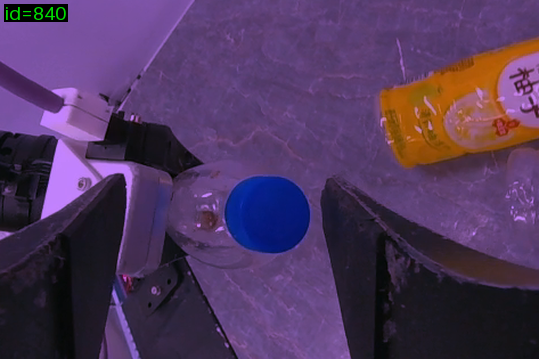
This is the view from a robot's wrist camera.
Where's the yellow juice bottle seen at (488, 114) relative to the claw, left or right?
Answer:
right
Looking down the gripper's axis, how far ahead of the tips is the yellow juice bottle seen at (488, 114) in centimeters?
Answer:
about 11.7 centimetres
